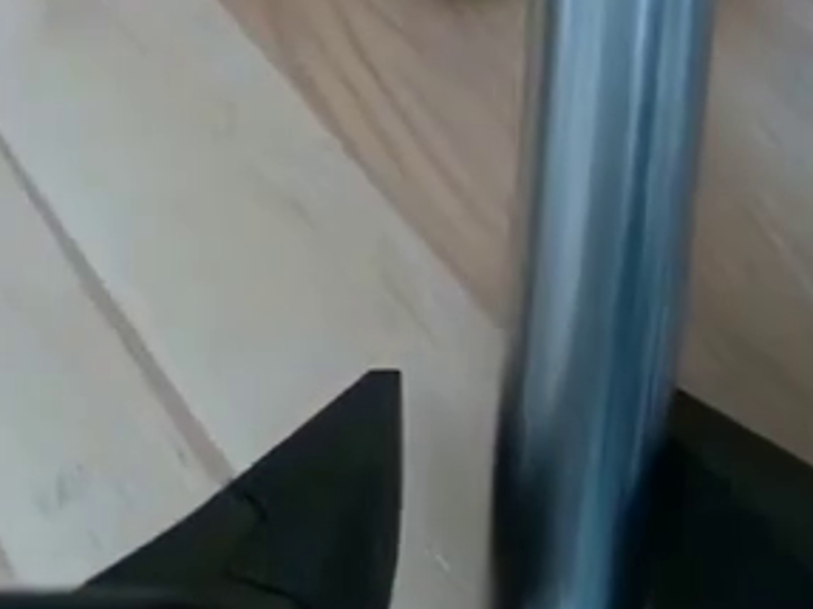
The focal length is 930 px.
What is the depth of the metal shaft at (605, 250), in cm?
8.0
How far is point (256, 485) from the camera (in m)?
0.07
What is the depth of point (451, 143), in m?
0.12
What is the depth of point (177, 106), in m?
0.14
